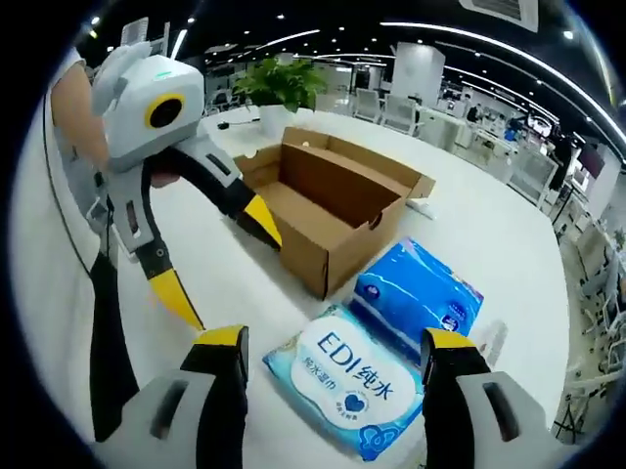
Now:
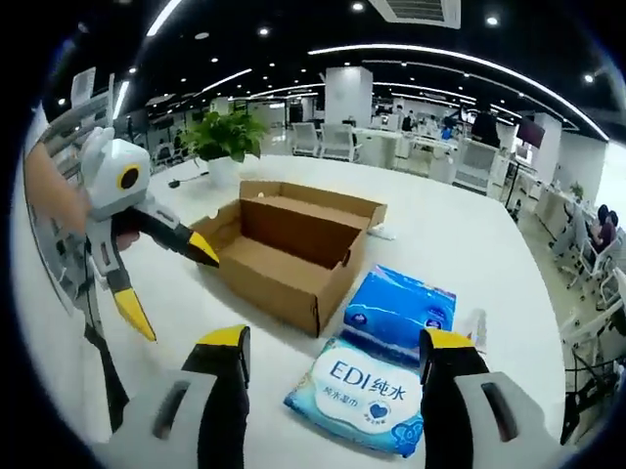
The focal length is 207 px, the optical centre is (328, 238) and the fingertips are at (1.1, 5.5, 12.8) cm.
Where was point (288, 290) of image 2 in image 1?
[303, 240]
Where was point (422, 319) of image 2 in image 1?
[439, 313]
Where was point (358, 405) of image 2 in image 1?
[334, 390]
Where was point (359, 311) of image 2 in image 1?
[374, 282]
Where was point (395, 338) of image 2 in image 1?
[404, 325]
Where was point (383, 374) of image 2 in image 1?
[376, 363]
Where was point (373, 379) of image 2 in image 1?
[362, 365]
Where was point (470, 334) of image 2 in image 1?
[484, 346]
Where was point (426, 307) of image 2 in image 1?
[449, 300]
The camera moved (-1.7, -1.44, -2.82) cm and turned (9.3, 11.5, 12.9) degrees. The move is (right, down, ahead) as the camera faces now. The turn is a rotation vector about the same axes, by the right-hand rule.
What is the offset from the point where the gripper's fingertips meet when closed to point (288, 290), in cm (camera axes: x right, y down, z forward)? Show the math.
In image 1: (303, 240)
Lens distortion: small
Corrected for the turn = (303, 240) rotated by (-9.3, -11.5, -12.9) degrees = (264, 285)
Disparity in x = 264 − 288 = -24 px
Pixels from centre = 264 − 328 = -64 px
Depth = (focal length × move right − pixels from centre × move ahead) / disparity = (207 × (-1.7) − (-64) × (-2.82)) / (-24) = (-351.9 − 180.48) / (-24) = -532.38 / (-24) = 22.2 cm
Right of the camera ≈ -4.4 cm
Down from the camera ≈ 5.8 cm
Offset = (right, down, depth) − fingertips = (-4.4, 5.8, 22.2) − (1.1, 5.5, 12.8) = (-5.5, 0.3, 9.4) cm
If I closed now, would that point be between the fingertips? no
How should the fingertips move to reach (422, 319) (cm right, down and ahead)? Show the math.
In image 1: (439, 313)
Lens distortion: too large to triangulate
Estimated depth ≈ 20.7 cm
Right of the camera ≈ 10.7 cm
Down from the camera ≈ 9.4 cm
Offset = (right, down, depth) − fingertips = (10.7, 9.4, 20.7) − (1.1, 5.5, 12.8) = (9.6, 3.9, 7.9) cm
If I closed now, would that point be between the fingertips? no
